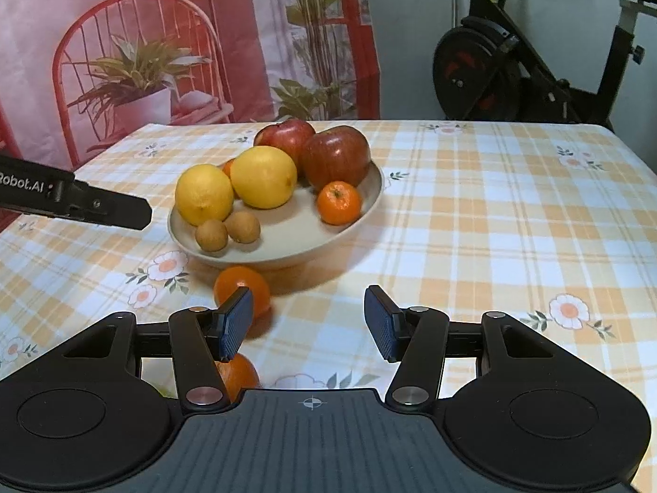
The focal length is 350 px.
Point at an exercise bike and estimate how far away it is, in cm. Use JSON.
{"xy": [479, 78], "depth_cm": 114.6}
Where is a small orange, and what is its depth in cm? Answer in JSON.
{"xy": [338, 201], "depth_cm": 27.5}
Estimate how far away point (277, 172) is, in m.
0.298
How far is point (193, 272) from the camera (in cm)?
27.6
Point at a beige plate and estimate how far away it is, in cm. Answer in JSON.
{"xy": [294, 233], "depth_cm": 29.1}
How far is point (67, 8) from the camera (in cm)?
52.0
